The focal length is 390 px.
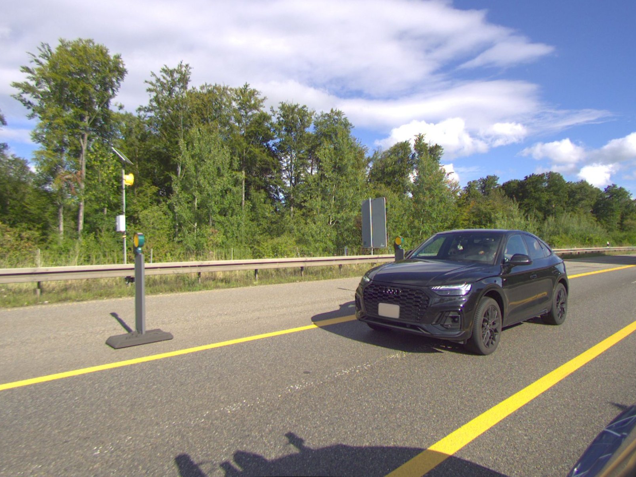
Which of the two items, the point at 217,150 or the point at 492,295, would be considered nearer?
the point at 492,295

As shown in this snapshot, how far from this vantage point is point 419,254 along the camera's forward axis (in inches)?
273

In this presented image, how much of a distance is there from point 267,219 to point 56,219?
99.2ft

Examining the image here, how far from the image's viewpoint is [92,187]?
29.6 m

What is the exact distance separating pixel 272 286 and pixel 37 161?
46.7 m

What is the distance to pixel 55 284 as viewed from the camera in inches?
371

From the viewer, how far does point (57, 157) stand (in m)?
46.6

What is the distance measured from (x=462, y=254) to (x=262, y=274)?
7858 mm

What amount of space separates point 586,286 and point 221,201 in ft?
65.4

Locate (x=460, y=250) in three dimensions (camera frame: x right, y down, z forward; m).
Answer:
(2.52, 0.21, 7.16)

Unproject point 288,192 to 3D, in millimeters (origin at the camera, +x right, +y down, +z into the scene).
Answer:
(-5130, -7692, 67775)

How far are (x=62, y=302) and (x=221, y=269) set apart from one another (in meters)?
4.29

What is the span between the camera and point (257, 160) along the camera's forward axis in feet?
208

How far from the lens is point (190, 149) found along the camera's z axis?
74.9 ft

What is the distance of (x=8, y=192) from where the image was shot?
218ft

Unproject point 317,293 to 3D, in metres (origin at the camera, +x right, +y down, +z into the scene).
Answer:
(-0.01, 1.36, 10.18)

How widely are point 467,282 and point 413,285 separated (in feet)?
2.16

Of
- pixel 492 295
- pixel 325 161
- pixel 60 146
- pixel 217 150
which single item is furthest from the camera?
pixel 60 146

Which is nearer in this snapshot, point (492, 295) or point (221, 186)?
point (492, 295)

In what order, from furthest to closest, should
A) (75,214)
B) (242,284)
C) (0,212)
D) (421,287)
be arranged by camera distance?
1. (0,212)
2. (75,214)
3. (242,284)
4. (421,287)

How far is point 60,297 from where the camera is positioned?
860 centimetres

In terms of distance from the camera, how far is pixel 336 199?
3244 centimetres

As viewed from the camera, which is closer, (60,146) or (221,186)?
(221,186)
